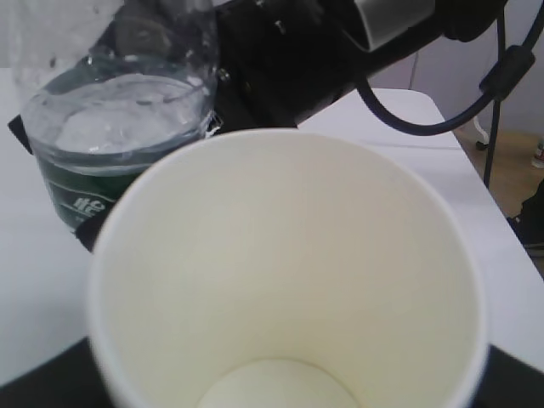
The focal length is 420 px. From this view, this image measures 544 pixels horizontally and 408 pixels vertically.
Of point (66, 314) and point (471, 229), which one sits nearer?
point (66, 314)

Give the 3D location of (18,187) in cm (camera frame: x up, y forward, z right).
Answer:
(0.2, 31.1, -18.7)

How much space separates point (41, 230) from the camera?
27.0 centimetres

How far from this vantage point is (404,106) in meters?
0.458

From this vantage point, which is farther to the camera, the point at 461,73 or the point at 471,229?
the point at 461,73

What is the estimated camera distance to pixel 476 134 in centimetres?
197.8

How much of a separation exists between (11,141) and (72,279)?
0.203 meters

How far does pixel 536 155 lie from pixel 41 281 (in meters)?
1.870

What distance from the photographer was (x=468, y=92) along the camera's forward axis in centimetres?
183.3

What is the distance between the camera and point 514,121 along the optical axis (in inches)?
71.34

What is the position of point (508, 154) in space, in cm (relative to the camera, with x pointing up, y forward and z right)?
(14.8, 174.3, 97.7)

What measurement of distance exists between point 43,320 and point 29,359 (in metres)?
0.023

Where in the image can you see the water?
(110,127)

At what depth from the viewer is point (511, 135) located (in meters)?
1.871

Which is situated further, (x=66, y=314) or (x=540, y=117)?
(x=540, y=117)

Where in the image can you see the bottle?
(119, 110)

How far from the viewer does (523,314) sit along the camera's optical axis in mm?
221

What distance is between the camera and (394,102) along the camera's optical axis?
467 mm

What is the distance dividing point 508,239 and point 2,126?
43.4cm

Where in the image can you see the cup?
[289, 272]
